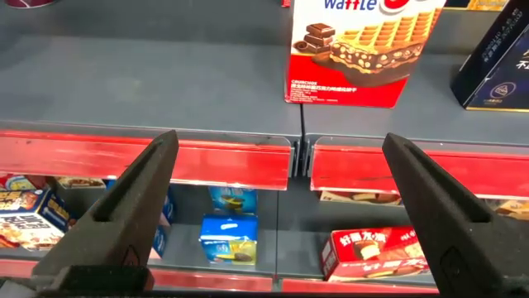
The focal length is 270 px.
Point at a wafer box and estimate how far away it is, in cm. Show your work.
Location: (359, 37)
Edge pixels: (290, 47), (420, 54)
Span in pixels = √((420 − 290)² + (54 − 47)²) = 130 px
Actual span ≈ 9.7 cm
Distance from the camera = focal length × actual span / span in pixels = 270 × 9.7 / 130 = 20.1 cm
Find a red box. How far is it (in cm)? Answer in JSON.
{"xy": [366, 252], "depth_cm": 45.5}
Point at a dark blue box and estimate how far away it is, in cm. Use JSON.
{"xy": [489, 86], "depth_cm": 22.2}
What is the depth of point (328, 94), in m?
0.23
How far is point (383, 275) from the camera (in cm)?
50.2
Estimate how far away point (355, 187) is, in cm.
22.8
